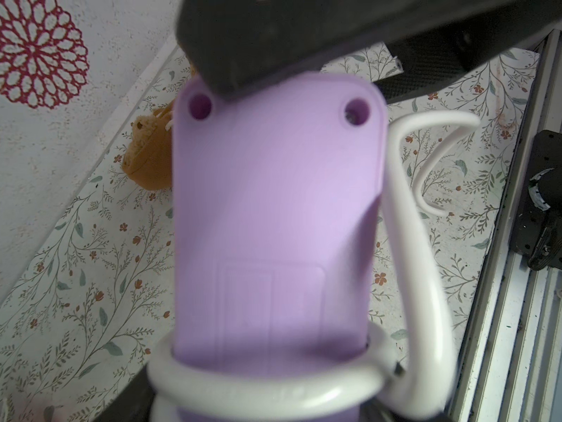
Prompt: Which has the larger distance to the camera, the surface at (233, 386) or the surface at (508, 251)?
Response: the surface at (508, 251)

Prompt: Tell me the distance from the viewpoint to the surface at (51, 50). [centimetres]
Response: 37 centimeters

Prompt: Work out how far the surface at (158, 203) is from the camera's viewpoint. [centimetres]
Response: 44 centimeters

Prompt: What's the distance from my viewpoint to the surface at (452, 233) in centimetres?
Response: 36 centimeters

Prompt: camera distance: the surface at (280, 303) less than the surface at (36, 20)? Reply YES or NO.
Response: YES

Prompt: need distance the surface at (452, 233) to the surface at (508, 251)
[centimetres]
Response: 7 centimeters

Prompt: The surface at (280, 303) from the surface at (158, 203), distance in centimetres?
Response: 44 centimeters

